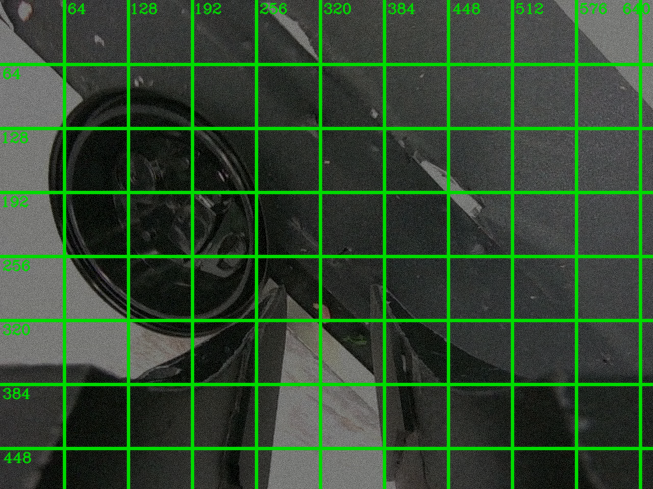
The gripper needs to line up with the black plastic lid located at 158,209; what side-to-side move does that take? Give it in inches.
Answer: left: 2.6 inches
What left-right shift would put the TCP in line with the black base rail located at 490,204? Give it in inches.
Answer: right: 2.0 inches
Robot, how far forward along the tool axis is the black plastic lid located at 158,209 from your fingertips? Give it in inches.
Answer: 1.2 inches
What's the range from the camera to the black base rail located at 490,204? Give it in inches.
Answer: 5.0 inches
